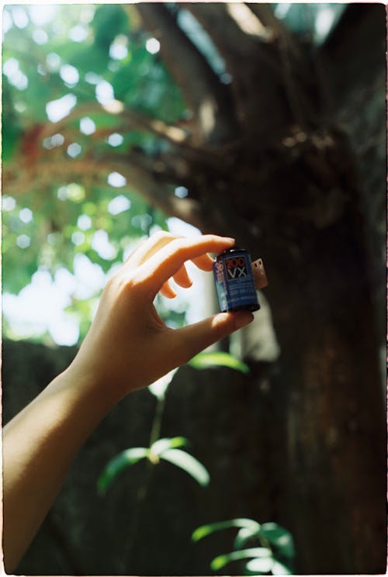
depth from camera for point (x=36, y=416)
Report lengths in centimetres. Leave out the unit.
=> 52.1
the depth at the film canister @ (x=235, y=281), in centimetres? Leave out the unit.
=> 62.1
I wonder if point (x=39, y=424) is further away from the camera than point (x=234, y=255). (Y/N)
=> N
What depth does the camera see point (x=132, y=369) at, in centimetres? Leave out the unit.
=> 56.6
